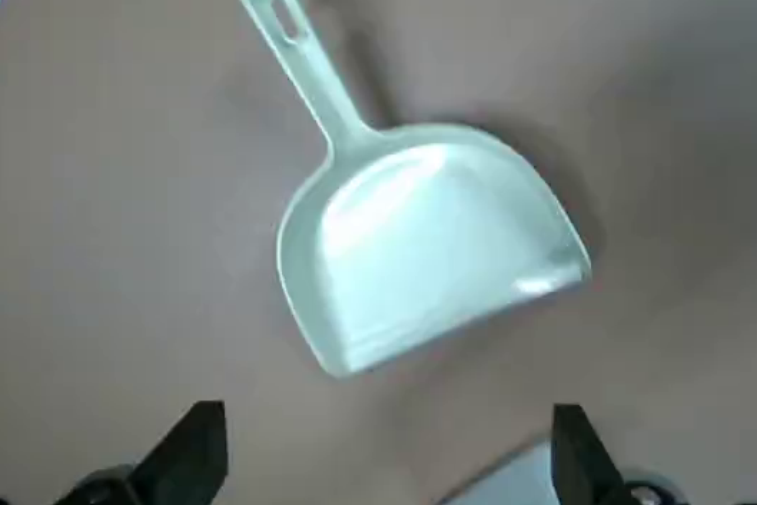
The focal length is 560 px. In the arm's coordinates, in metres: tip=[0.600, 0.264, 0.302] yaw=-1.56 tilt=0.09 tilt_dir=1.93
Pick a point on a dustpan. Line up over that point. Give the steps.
Dustpan: pixel (419, 238)
Where the gripper would land: (449, 234)
Error right in the image ≈ -0.024 m
Error up in the image ≈ -0.003 m
Image right, in the arm's axes = (cos(yaw), sin(yaw)) = (cos(-1.56), sin(-1.56)) = (0.011, -1.000)
Image up, in the arm's axes = (-sin(yaw), cos(yaw)) = (1.000, 0.011)
Move = error right * image right + error up * image up = -0.024 * (0.011, -1.000) + (-0.003) * (1.000, 0.011) = (-0.003, 0.024) m
Target = tip + move = (0.600, 0.264) + (-0.003, 0.024) = (0.597, 0.288) m
Distance to move = sqrt((-0.003)^2 + 0.024^2) = 0.024 m
Lined up before moving (within 0.02 m)? 0.024 >= 0.02, so no
